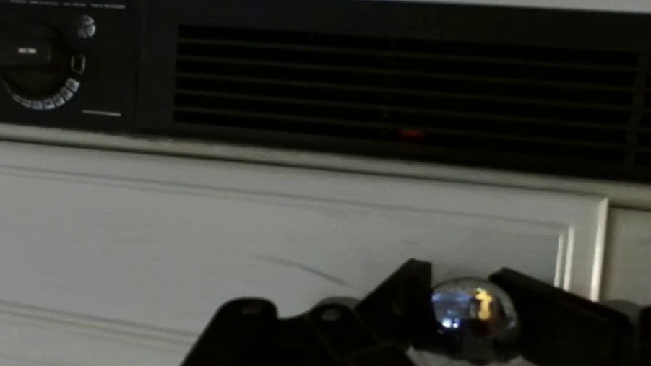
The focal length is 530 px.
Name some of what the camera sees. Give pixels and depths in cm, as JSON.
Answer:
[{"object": "cabinet door", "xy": [144, 241], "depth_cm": 20.1}, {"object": "knob", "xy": [472, 321], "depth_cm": 14.6}, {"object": "grille", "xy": [397, 72], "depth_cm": 17.5}]

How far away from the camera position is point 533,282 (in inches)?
5.99

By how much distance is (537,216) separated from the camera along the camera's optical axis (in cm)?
17.5

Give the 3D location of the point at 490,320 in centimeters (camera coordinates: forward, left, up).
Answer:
(14.6, -4.7, -3.9)

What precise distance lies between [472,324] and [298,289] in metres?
0.066

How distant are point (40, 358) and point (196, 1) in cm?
14.5

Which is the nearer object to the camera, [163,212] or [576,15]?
[576,15]

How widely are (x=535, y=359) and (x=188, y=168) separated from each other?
5.37 inches

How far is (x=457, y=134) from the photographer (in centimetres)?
17.1

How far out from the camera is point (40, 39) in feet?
0.647

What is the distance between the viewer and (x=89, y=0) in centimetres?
20.0

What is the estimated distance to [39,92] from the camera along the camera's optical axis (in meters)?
0.205

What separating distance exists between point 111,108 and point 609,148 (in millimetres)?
170

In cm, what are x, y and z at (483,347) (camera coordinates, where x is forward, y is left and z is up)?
(14.4, -4.5, -4.6)

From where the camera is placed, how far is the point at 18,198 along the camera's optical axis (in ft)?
0.706

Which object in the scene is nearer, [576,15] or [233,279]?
[576,15]

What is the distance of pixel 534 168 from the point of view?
16.6 centimetres

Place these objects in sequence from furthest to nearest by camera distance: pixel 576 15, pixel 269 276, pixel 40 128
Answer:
pixel 40 128, pixel 269 276, pixel 576 15
